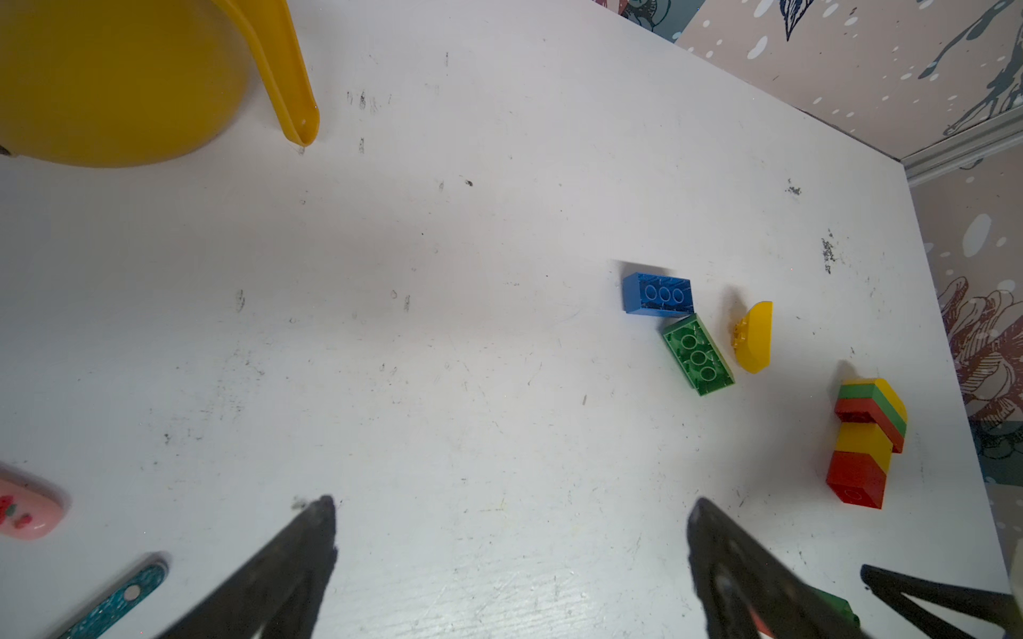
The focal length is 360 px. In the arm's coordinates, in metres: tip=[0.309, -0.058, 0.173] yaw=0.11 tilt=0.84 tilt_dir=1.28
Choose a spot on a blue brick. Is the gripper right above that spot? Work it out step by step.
Blue brick: pixel (658, 296)
Going straight down, the gripper lands at: (413, 461)
Gap right in the picture: about 0.202 m
Gap up in the picture: about 0.126 m
Picture right, in the arm's axes = (cos(yaw), sin(yaw)) = (cos(0.11), sin(0.11)) = (0.994, 0.110)
Picture up, in the arm's axes = (-sin(yaw), cos(yaw)) = (-0.110, 0.994)
Move = gap right * picture right + gap up * picture up = 0.202 * (0.994, 0.110) + 0.126 * (-0.110, 0.994) = (0.187, 0.147) m
Goal = tip + move = (0.309, -0.058) + (0.187, 0.147) = (0.496, 0.089) m
Distance to move = sqrt(0.187^2 + 0.147^2) = 0.238 m
Lined up (within 0.02 m)? 0.238 >= 0.02, so no
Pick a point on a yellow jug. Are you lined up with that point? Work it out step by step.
Yellow jug: pixel (126, 76)
Going straight down, the gripper lands at: (413, 461)
Gap right in the picture: about -0.149 m
Gap up in the picture: about 0.161 m
Picture right, in the arm's axes = (cos(yaw), sin(yaw)) = (cos(0.11), sin(0.11)) = (0.994, 0.110)
Picture up, in the arm's axes = (-sin(yaw), cos(yaw)) = (-0.110, 0.994)
Move = gap right * picture right + gap up * picture up = -0.149 * (0.994, 0.110) + 0.161 * (-0.110, 0.994) = (-0.166, 0.144) m
Goal = tip + move = (0.309, -0.058) + (-0.166, 0.144) = (0.143, 0.086) m
Distance to move = sqrt((-0.166)^2 + 0.144^2) = 0.220 m
Lined up (within 0.02 m)? 0.220 >= 0.02, so no
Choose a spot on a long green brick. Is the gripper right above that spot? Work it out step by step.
Long green brick: pixel (687, 338)
Going straight down, the gripper lands at: (413, 461)
Gap right in the picture: about 0.237 m
Gap up in the picture: about 0.094 m
Picture right, in the arm's axes = (cos(yaw), sin(yaw)) = (cos(0.11), sin(0.11)) = (0.994, 0.110)
Picture up, in the arm's axes = (-sin(yaw), cos(yaw)) = (-0.110, 0.994)
Move = gap right * picture right + gap up * picture up = 0.237 * (0.994, 0.110) + 0.094 * (-0.110, 0.994) = (0.225, 0.120) m
Goal = tip + move = (0.309, -0.058) + (0.225, 0.120) = (0.534, 0.062) m
Distance to move = sqrt(0.225^2 + 0.120^2) = 0.255 m
Lined up (within 0.02 m)? 0.255 >= 0.02, so no
